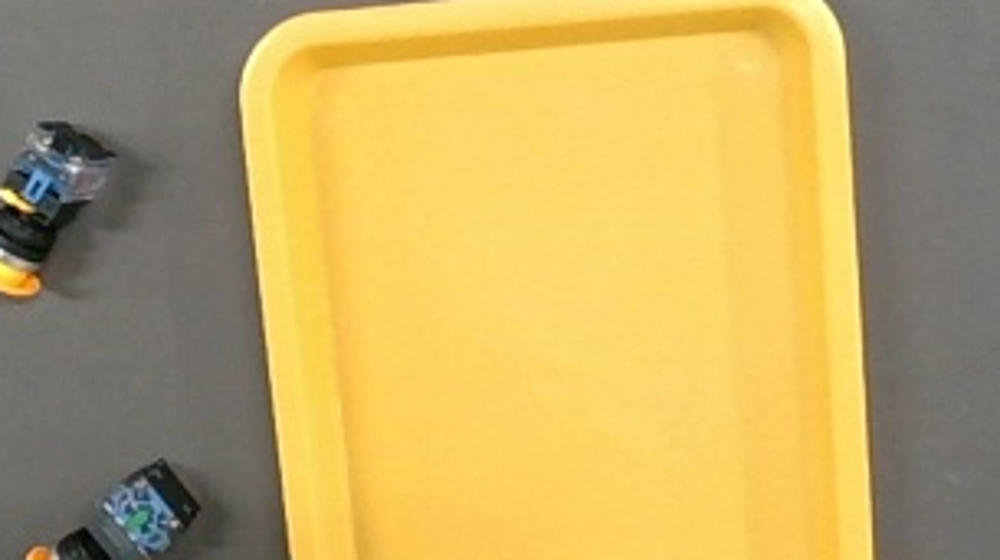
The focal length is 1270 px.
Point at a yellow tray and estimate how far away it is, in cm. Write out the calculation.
Pixel: (562, 338)
Edges: (268, 379), (864, 336)
Apparent span = sqrt((864 - 268)**2 + (379 - 336)**2) = 598 px
Real span ~ 26.9 cm
Distance from the camera = focal length * real span / apparent span = 1270 * 26.9 / 598 = 57.1 cm
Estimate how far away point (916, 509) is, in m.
0.599
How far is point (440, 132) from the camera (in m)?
0.589
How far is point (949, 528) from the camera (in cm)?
59.9
